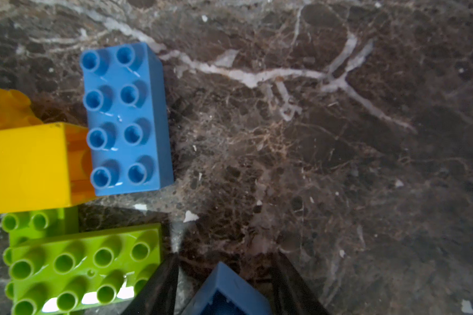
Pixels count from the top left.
Prompt: How far left/right, up/down and in/out from the fingertips is the studs-up oblong blue lego seen at (127, 139)? Measure in centimetres. Number only. Count right and up and forward as positive.
Response: (-4.2, 5.8, 1.5)

Prompt: am i left of the lime green lego seen at (70, 272)
(yes/no)
Response: No.

Prompt: How far back from the lens is the lime green lego seen at (70, 272)? Measure in centimetres. Number only.
Response: 8.9

